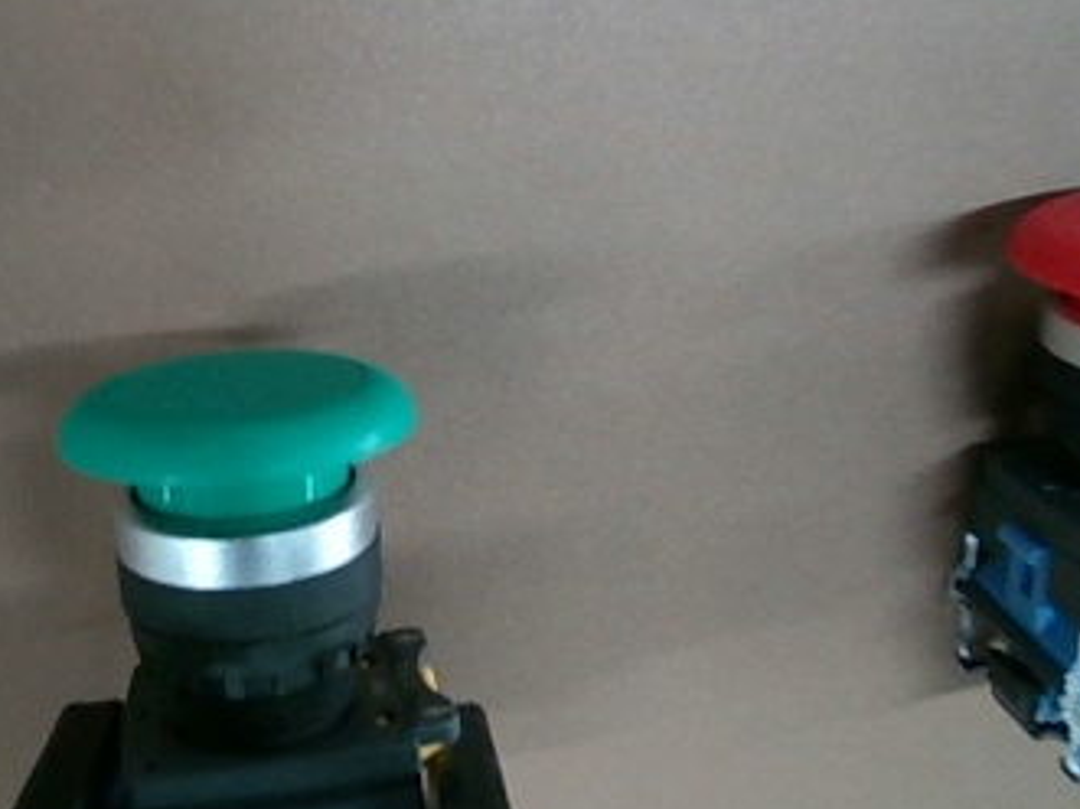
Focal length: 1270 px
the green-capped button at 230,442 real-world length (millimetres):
37
